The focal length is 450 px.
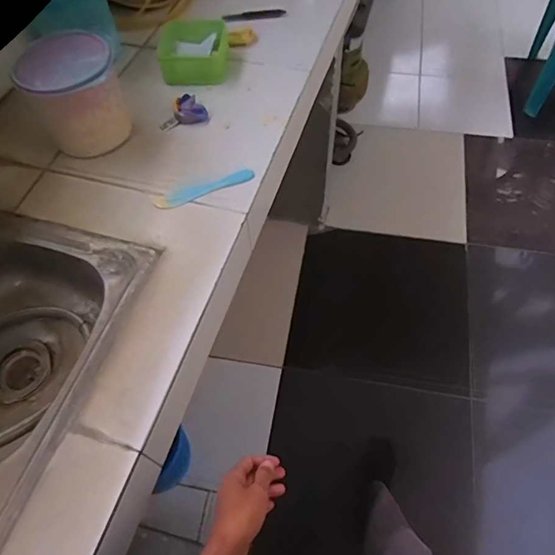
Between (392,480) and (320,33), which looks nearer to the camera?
(320,33)

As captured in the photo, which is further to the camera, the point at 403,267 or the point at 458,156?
the point at 458,156

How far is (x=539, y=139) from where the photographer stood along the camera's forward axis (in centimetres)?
200.0

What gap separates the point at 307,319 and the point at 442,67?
4.833 ft

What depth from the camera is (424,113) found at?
2340 millimetres

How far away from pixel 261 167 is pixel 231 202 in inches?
3.60

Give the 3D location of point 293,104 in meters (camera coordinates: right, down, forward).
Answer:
(0.032, -0.342, 0.905)

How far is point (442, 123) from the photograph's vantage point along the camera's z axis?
2311 millimetres

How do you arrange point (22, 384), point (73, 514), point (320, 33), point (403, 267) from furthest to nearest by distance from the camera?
point (403, 267)
point (320, 33)
point (22, 384)
point (73, 514)

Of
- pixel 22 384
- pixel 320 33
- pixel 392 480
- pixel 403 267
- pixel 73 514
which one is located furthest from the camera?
pixel 403 267

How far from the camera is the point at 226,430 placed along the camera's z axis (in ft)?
4.765

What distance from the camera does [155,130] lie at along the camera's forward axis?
0.862m

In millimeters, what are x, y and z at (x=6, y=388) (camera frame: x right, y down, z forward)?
(-460, 188, 759)

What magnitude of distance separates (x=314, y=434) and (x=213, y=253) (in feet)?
3.305

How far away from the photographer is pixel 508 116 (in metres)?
2.107

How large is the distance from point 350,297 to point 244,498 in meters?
1.317

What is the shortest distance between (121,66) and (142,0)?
0.199 meters

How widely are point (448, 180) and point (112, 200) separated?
162.9cm

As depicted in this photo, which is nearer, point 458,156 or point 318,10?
point 318,10

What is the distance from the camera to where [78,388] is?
0.605m

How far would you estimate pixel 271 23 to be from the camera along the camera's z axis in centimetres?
103.9

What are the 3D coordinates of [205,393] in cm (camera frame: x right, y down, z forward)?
(-23.0, 36.9, 143.9)

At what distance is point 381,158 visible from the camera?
2.007 meters
